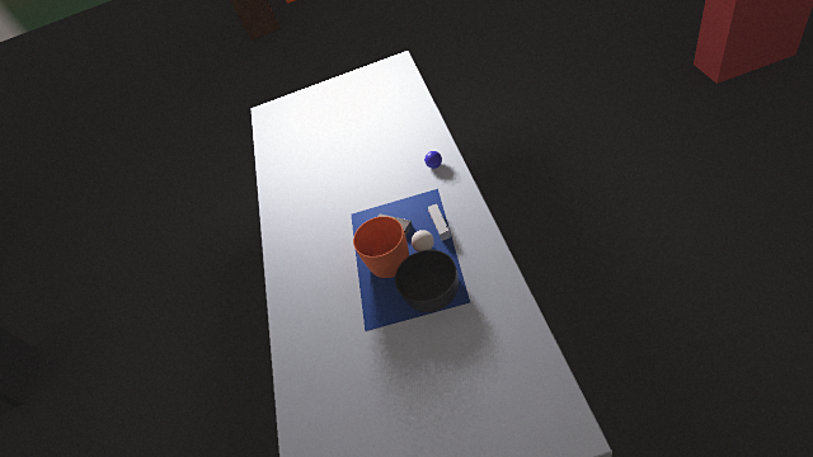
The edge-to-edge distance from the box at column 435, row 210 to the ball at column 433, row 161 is 0.125 meters.
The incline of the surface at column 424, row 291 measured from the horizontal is 0°.
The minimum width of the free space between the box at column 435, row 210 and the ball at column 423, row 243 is 0.015 meters.
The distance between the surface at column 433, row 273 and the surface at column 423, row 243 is 0.067 meters.
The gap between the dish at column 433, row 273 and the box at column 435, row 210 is 0.057 meters.
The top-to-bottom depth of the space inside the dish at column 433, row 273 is 0.041 meters.
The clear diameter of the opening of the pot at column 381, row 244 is 0.102 meters.
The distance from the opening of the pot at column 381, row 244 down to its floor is 0.085 meters.
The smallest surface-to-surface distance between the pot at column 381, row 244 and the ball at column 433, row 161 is 0.220 meters.
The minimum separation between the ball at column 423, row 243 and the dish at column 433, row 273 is 0.018 meters.
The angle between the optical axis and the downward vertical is 42°.
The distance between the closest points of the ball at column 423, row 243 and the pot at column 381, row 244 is 0.009 meters.
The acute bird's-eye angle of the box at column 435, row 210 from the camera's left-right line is 74°.
